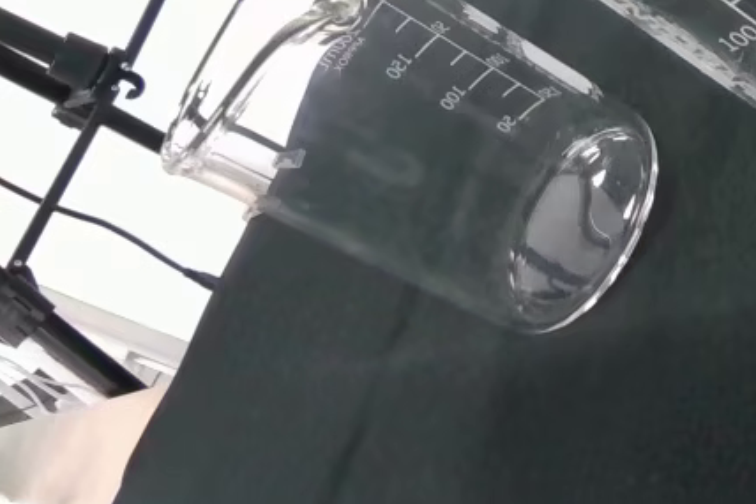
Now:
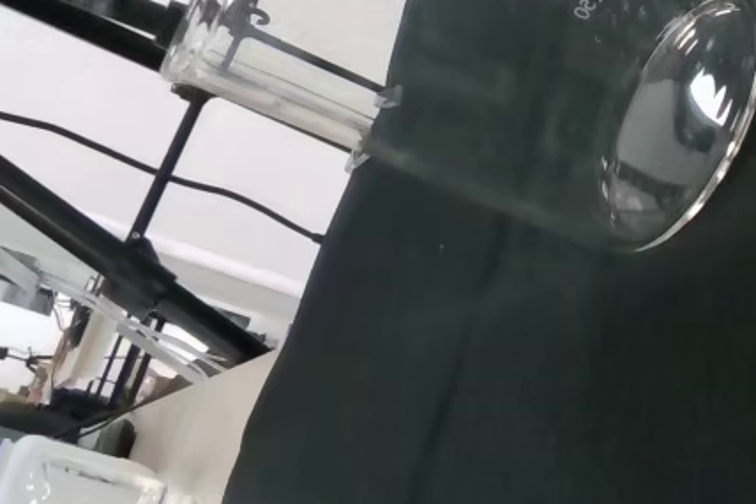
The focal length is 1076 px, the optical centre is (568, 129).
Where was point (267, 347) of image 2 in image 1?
[145, 383]
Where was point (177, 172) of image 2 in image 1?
[62, 202]
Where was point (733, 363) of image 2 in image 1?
[615, 432]
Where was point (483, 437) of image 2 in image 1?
[388, 480]
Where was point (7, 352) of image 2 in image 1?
out of view
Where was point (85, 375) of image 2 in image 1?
out of view
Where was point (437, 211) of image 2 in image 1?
[344, 270]
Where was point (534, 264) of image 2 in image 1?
[442, 332]
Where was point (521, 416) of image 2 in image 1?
[427, 464]
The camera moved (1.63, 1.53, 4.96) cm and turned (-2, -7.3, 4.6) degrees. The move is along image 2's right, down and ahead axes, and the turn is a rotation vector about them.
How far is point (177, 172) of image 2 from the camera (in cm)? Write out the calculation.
In image 1: (62, 202)
Lens distortion: small
Corrected for the turn = (62, 202) rotated by (2, 7.3, -4.6) degrees = (227, 195)
Disparity in x = 227 - 177 = 50 px
Pixels from centre = 227 - 568 = -341 px
Depth = (focal length * move right - pixels from centre * move ahead) / disparity = (1076 * 1.63 - (-341) * 4.96) / 50 = (1753.88 - (-1691.36)) / 50 = 3445.24 / 50 = 68.9 cm
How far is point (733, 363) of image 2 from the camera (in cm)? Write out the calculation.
In image 1: (615, 432)
Lens distortion: small
Corrected for the turn = (615, 432) rotated by (2, 7.3, -4.6) degrees = (776, 386)
Disparity in x = 776 - 733 = 43 px
Pixels from centre = 776 - 568 = 208 px
Depth = (focal length * move right - pixels from centre * move ahead) / disparity = (1076 * 1.63 - 208 * 4.96) / 43 = (1753.88 - 1031.68) / 43 = 722.2 / 43 = 16.8 cm
